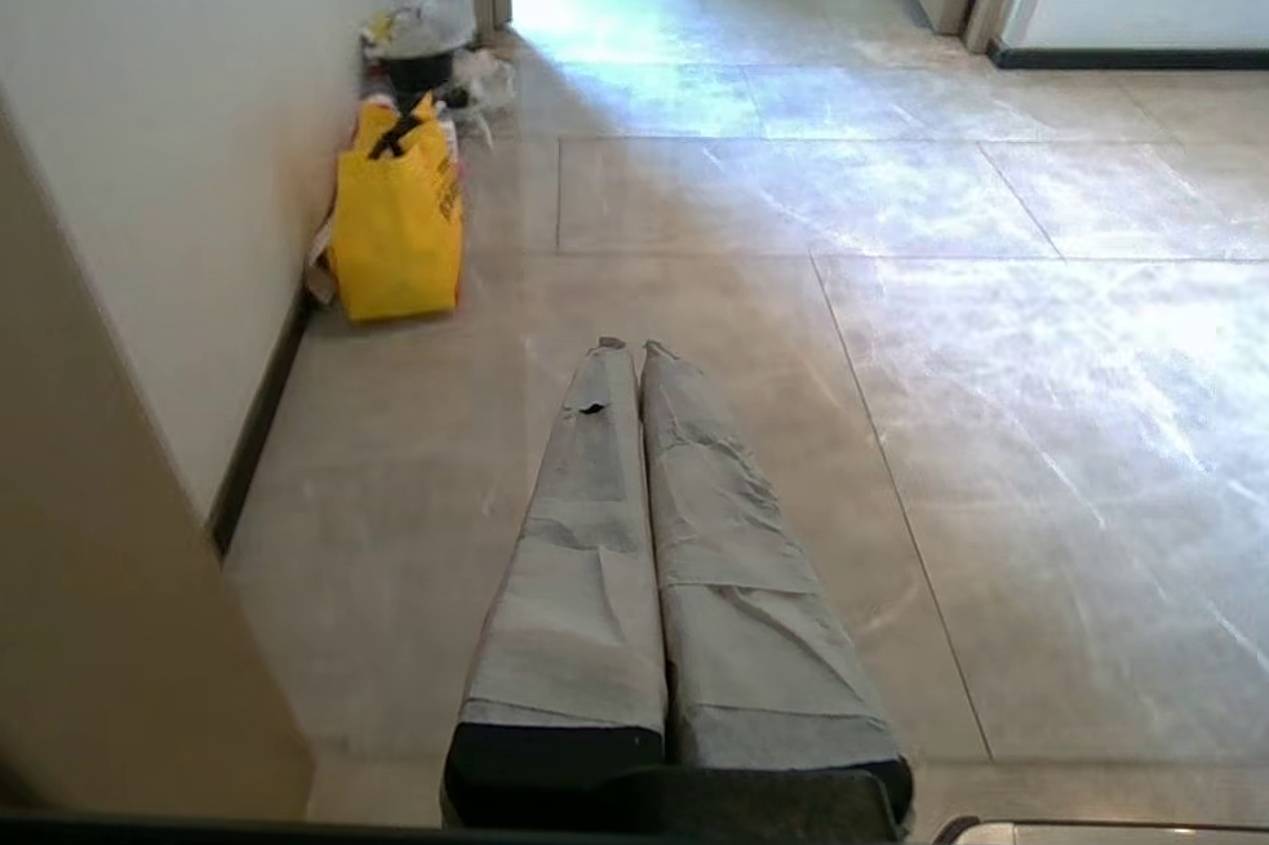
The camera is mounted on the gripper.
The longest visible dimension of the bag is 0.309 meters.
